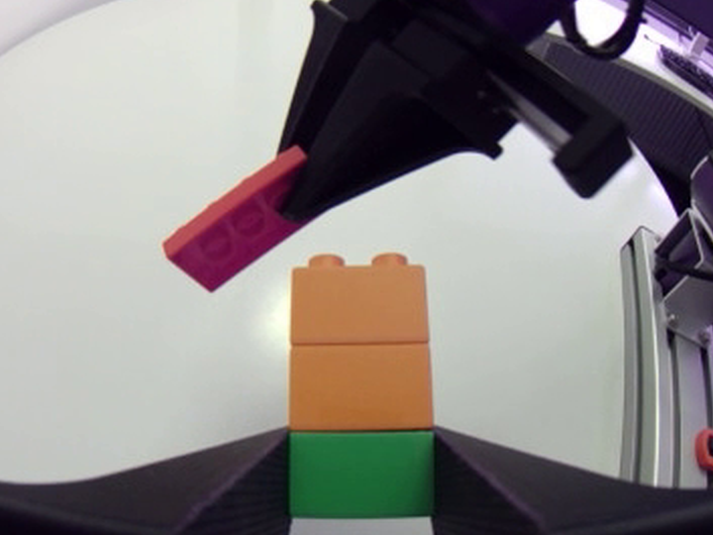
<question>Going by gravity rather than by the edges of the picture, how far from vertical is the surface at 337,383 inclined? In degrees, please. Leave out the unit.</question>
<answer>70</answer>
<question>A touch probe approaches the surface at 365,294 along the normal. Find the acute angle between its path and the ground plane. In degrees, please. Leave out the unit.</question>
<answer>70</answer>
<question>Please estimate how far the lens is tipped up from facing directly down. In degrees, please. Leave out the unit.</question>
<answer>40</answer>
